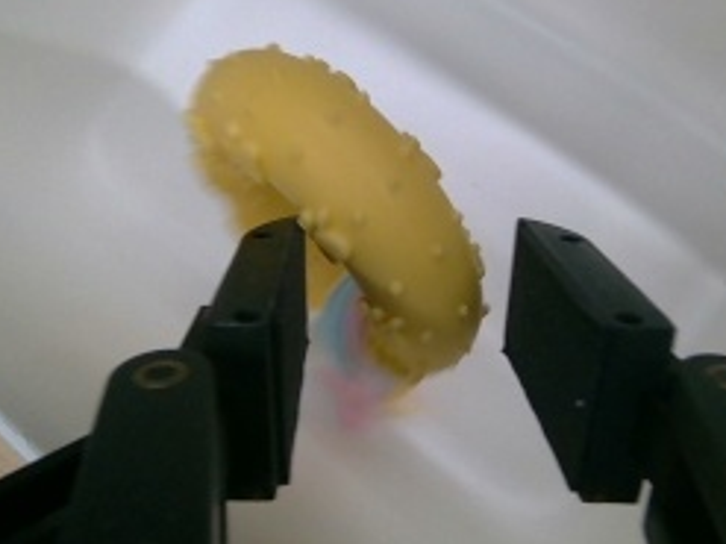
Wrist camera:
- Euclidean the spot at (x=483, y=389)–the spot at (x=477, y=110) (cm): 10
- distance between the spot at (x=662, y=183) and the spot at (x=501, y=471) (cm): 11
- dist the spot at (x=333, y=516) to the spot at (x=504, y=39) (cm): 18
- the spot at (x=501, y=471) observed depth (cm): 22
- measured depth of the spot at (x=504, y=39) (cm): 23
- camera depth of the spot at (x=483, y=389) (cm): 22
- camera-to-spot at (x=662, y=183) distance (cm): 22
